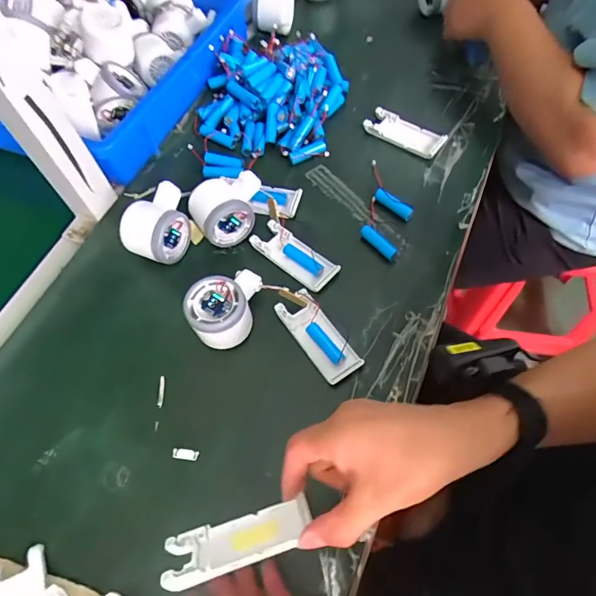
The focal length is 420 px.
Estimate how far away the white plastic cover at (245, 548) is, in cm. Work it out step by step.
Edge pixels: (162, 573), (310, 522)
True size ~ 11.1 cm
Size in pixels = sqrt((310 - 162)**2 + (573 - 522)**2) = 157 px
Distance = focal length * true size / size in pixels = 420 * 11.1 / 157 = 29.7 cm
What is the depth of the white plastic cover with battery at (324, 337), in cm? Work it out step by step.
Edge pixels: (279, 302), (341, 381)
True size ~ 10.0 cm
Size in pixels = sqrt((341 - 279)**2 + (381 - 302)**2) = 100 px
Distance = focal length * true size / size in pixels = 420 * 10.0 / 100 = 42.0 cm
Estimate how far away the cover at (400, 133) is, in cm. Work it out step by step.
Edge pixels: (366, 119), (439, 150)
True size ~ 10.2 cm
Size in pixels = sqrt((439 - 366)**2 + (150 - 119)**2) = 79 px
Distance = focal length * true size / size in pixels = 420 * 10.2 / 79 = 54.2 cm
